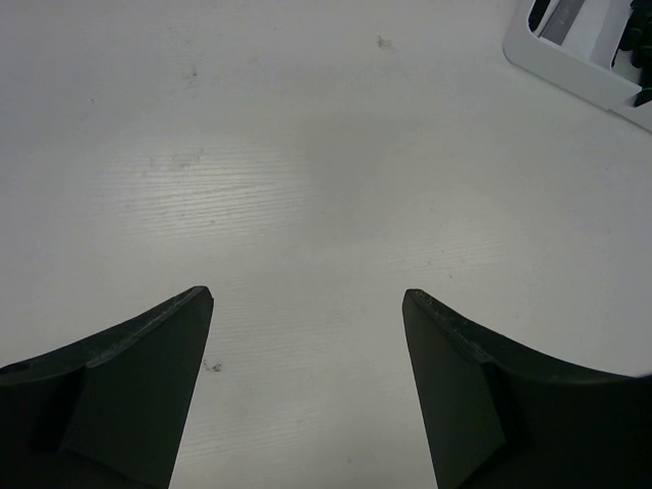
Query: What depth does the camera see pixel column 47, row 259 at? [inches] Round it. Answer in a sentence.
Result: In camera coordinates, pixel column 47, row 259 has a depth of 13 inches.
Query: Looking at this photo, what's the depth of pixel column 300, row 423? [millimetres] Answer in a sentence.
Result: The estimated depth of pixel column 300, row 423 from the camera is 349 millimetres.
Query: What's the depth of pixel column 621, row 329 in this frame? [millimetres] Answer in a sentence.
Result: Pixel column 621, row 329 is at a depth of 396 millimetres.
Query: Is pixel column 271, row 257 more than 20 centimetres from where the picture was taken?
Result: Yes.
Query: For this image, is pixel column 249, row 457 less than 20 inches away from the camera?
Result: Yes.
